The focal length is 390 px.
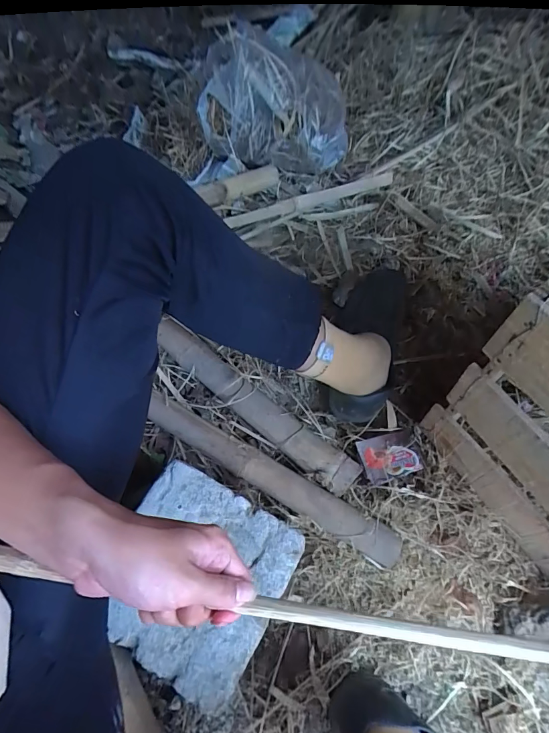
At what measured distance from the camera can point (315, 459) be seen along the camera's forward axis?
1.806 feet

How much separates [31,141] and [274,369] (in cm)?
81.3

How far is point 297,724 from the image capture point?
0.439 metres

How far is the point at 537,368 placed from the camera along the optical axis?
0.336 m

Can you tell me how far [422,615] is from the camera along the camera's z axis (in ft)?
1.566

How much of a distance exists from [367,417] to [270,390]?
165mm

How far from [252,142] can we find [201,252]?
0.487m

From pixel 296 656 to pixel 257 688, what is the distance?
0.056 m

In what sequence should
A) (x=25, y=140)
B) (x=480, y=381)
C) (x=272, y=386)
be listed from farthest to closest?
(x=25, y=140) > (x=272, y=386) > (x=480, y=381)

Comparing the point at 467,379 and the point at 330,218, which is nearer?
the point at 467,379

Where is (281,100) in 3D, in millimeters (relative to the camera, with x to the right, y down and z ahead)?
(12, -469, 686)

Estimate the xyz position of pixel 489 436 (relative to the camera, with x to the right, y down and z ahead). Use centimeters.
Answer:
(25.1, 8.1, 45.3)

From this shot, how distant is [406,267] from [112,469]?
644mm

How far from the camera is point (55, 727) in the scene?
0.901 feet

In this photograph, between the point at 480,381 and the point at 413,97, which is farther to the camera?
the point at 413,97

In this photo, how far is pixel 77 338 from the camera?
1.064ft

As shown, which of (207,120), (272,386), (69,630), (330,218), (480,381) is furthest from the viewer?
(330,218)

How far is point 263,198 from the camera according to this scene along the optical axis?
0.821 metres

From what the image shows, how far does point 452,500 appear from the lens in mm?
537

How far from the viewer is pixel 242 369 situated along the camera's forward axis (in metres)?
0.646

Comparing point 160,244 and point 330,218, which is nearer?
point 160,244

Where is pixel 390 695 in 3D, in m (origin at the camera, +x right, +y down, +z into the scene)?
(0.125, 0.354, 0.418)

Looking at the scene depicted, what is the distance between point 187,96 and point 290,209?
11.92 inches
